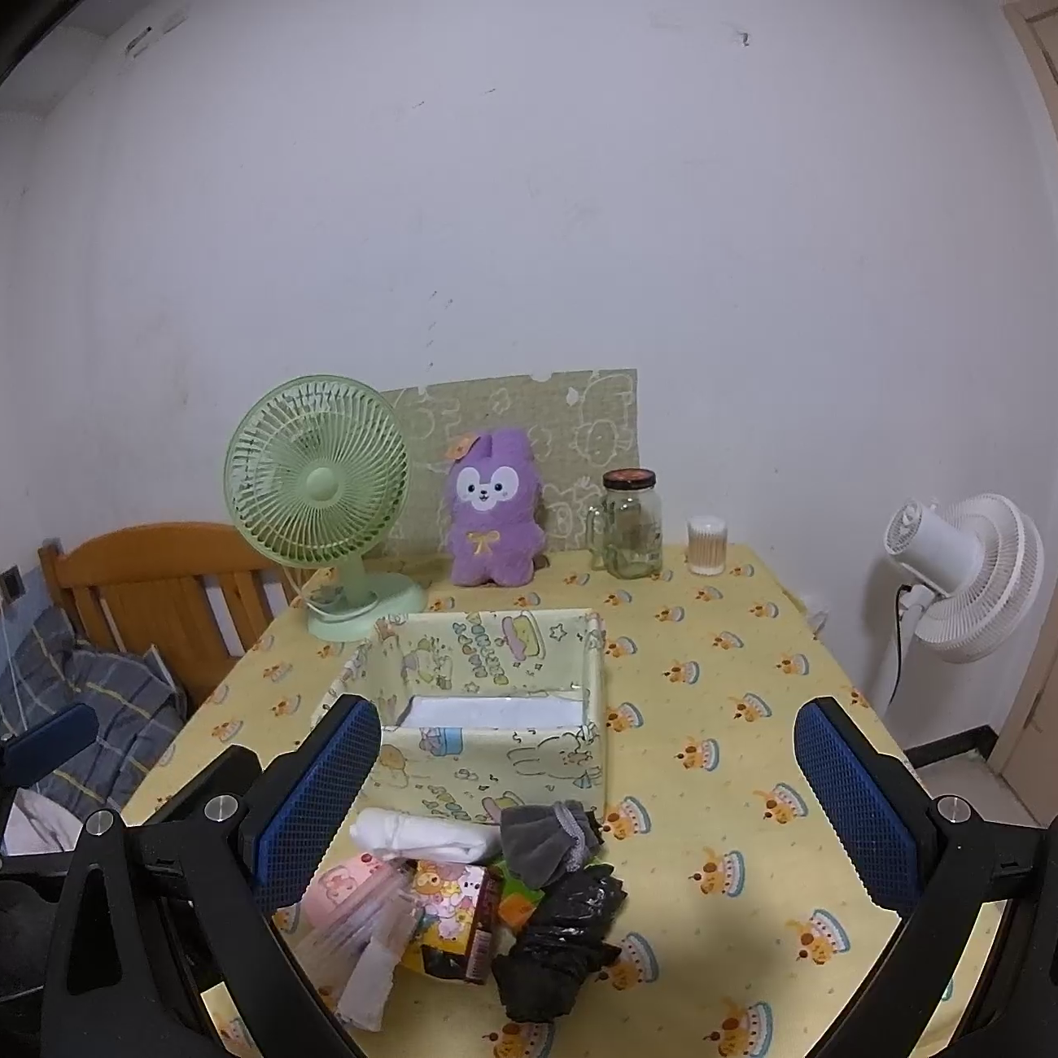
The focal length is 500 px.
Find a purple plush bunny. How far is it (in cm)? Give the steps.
Location: (497, 508)
Edges: (495, 429), (495, 584)
Apparent size = 584 − 429 = 155 px
Real size ≈ 22.5 cm
Distance from the camera = focal length × real size / apparent size = 500 × 22.5 / 155 = 72.6 cm
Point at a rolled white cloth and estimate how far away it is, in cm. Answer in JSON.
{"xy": [420, 834], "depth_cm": 25.2}
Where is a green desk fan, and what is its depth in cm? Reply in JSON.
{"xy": [321, 505], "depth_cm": 47.1}
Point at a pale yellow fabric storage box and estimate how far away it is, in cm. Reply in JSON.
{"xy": [475, 752], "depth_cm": 28.9}
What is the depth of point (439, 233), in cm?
60.6
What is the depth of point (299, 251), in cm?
59.2
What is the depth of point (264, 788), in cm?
7.0
